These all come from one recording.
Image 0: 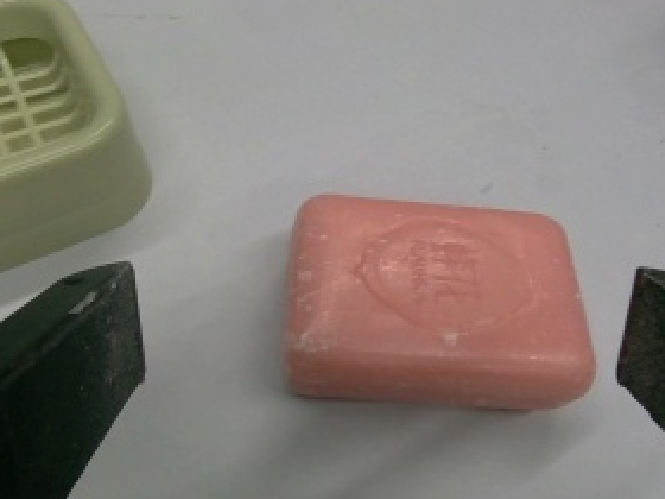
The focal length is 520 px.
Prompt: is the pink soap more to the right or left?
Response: right

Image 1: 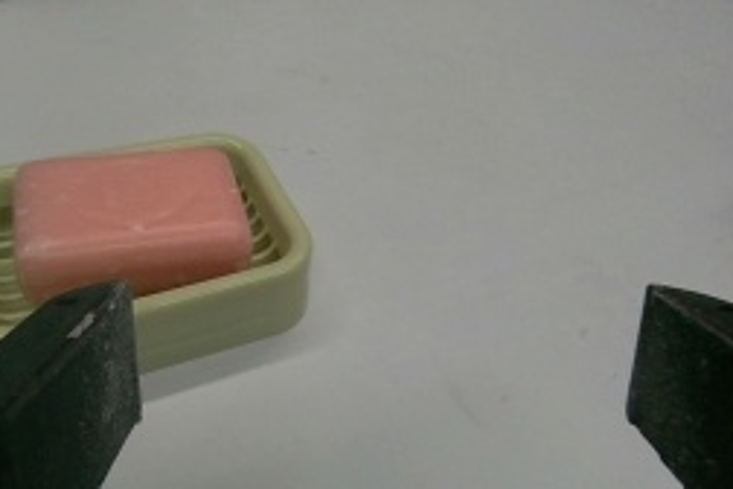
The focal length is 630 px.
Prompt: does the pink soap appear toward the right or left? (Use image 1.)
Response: left

